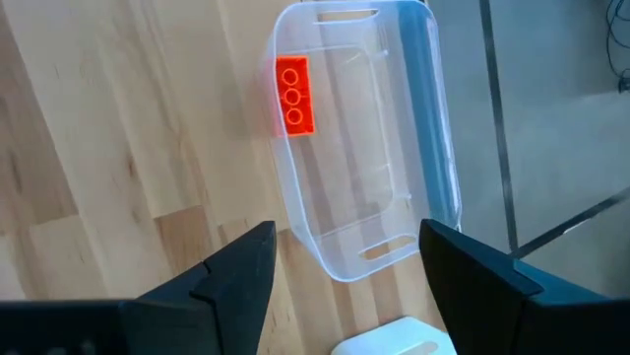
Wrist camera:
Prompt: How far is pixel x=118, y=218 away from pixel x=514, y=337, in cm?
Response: Best guess: 26.2 centimetres.

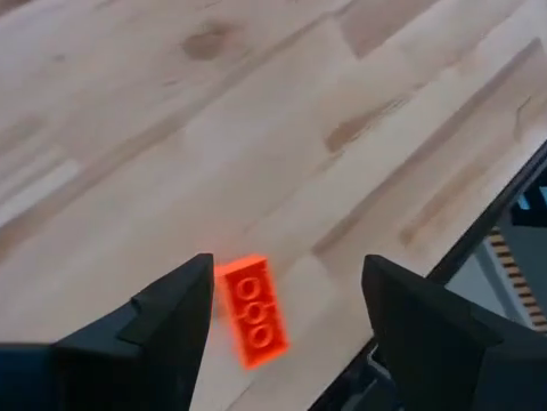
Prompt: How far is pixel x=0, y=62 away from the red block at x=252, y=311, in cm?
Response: Best guess: 19.4 centimetres.

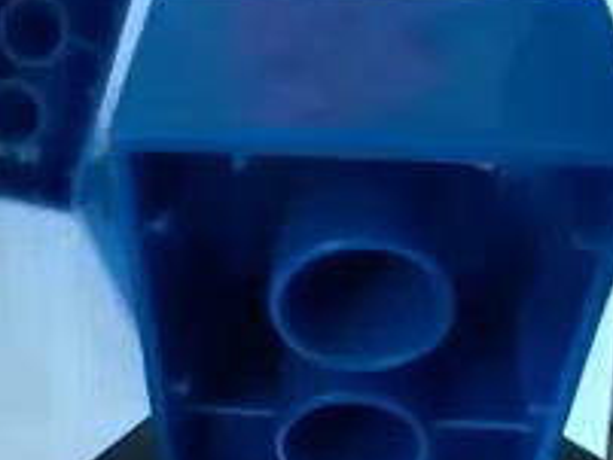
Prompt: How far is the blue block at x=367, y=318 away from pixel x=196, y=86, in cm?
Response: Best guess: 2.1 centimetres.

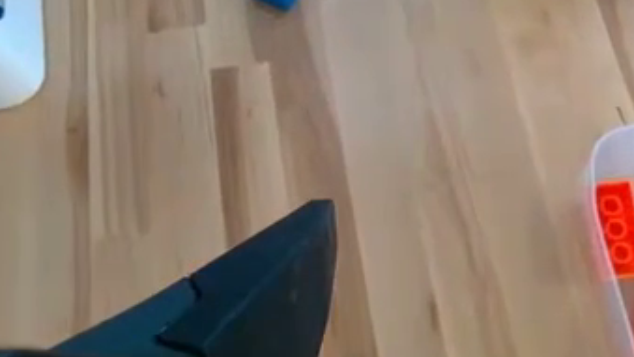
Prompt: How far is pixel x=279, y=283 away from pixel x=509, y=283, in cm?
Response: Best guess: 36.0 centimetres.

